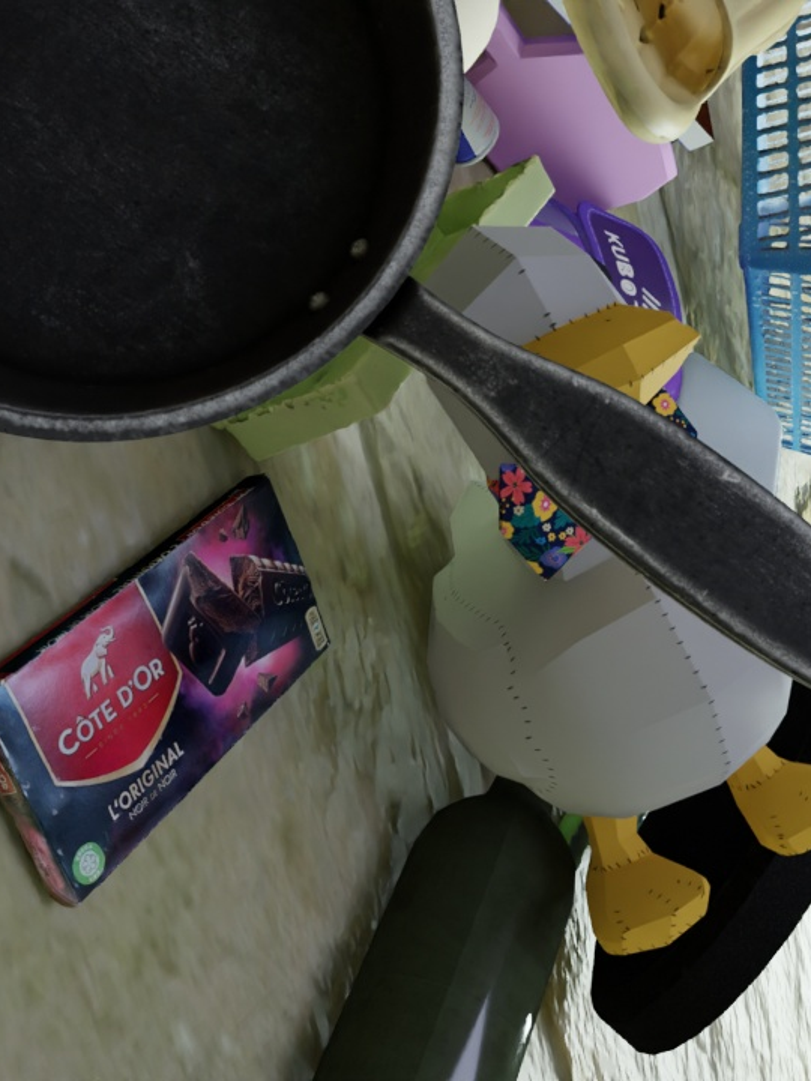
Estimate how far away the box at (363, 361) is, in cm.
53.2
